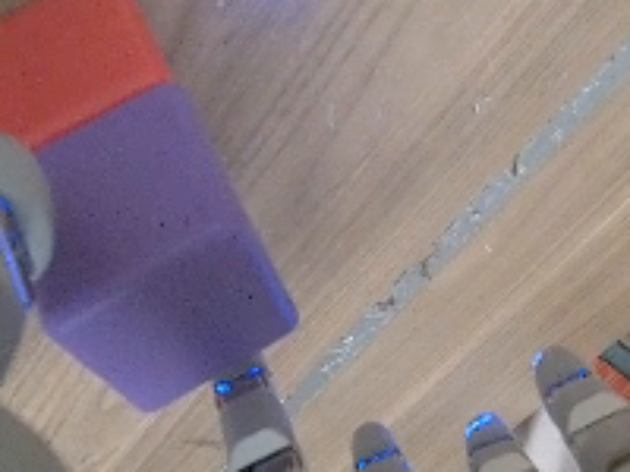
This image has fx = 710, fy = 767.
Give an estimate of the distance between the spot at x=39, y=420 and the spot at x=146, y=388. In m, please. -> 0.154 meters
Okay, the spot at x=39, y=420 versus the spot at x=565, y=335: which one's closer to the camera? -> the spot at x=39, y=420
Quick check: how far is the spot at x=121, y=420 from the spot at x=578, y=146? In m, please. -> 0.226 meters
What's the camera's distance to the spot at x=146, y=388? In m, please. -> 0.152 meters
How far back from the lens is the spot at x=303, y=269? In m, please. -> 0.288 meters
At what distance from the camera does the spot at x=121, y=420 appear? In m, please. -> 0.304 meters
